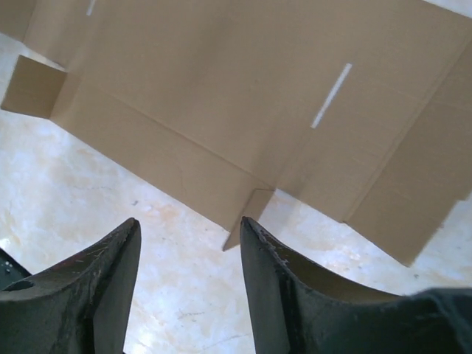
Query: Hey, is the cardboard @ (332,101) within 40 centimeters of your fingertips right now?
A) No
B) Yes
Result: B
